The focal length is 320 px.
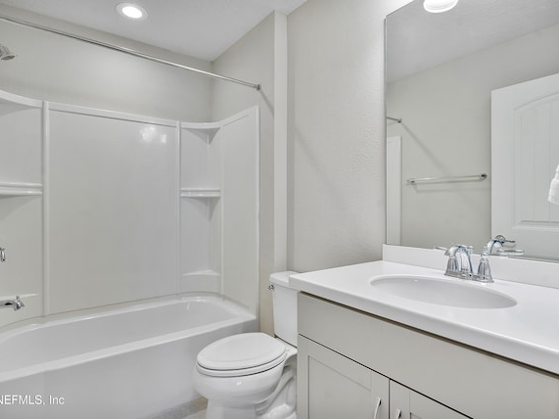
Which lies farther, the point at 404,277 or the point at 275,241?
the point at 275,241

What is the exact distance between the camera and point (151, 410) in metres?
1.75

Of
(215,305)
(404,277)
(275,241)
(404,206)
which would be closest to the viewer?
(404,277)

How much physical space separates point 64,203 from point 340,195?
6.14 feet

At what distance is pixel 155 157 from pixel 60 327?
1.38m

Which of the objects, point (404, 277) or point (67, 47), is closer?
point (404, 277)

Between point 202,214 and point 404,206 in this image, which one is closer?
point 404,206

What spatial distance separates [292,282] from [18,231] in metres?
1.92

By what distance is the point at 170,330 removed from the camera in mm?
2484

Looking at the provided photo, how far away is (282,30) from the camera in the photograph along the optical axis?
2135 millimetres

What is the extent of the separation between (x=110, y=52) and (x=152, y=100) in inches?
17.0

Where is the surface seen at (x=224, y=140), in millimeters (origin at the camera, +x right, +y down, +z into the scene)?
(-459, -574, 2638)

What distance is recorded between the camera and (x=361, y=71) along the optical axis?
165 cm

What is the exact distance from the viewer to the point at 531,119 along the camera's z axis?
1.12 metres

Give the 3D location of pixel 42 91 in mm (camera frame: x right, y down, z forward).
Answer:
(-1608, -800, 2108)

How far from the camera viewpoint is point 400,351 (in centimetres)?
83

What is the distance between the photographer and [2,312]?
1.89 metres

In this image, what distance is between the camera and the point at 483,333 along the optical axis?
2.22 ft

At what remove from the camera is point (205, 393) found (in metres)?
1.42

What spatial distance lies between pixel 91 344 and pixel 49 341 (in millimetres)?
250

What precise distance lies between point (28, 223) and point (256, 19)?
6.72ft

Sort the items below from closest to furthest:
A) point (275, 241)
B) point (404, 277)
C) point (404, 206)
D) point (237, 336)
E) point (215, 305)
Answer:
point (404, 277)
point (404, 206)
point (237, 336)
point (275, 241)
point (215, 305)

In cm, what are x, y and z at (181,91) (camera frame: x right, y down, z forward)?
(-85, -102, 273)
